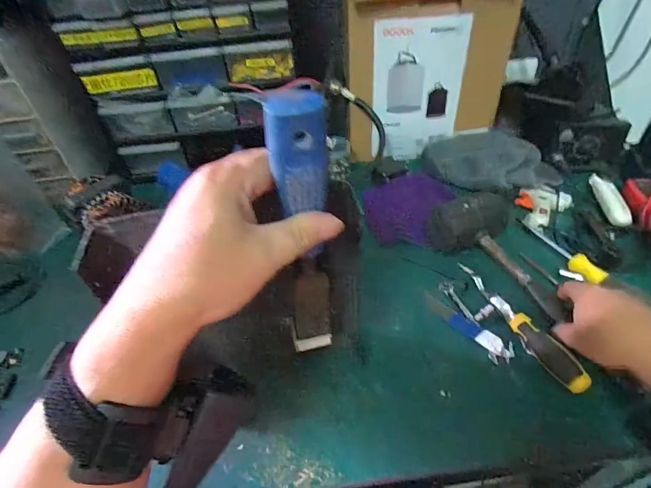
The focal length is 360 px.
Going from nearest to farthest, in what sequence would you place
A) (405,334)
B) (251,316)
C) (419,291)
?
1. (251,316)
2. (405,334)
3. (419,291)

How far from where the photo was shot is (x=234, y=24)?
56.1cm

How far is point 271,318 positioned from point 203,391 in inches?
7.14

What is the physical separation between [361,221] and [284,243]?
35.0 cm

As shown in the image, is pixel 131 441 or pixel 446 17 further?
pixel 446 17

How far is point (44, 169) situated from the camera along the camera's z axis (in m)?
0.601

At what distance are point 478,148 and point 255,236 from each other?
602 mm

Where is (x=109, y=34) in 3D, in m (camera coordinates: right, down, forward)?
(-0.323, -0.313, 0.541)

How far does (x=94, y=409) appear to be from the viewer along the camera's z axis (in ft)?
0.546

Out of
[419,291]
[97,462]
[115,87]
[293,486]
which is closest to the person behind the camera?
[97,462]

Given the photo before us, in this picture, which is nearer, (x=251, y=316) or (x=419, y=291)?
(x=251, y=316)

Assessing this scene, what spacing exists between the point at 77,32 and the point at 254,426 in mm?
597

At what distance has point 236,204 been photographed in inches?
7.23

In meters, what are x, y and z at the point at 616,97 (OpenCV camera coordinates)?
(1.264, -0.634, 1.571)

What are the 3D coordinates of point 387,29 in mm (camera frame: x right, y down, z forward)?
(97, -334, 564)

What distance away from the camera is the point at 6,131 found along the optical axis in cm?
56.6

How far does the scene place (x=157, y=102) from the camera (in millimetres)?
633

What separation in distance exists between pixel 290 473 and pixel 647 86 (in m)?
1.992

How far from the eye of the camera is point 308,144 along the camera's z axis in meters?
0.181

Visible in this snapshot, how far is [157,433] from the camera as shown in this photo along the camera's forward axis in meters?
0.185

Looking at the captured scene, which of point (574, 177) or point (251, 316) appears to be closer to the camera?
point (251, 316)

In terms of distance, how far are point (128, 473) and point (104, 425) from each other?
0.028 meters

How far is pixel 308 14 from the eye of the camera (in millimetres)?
566
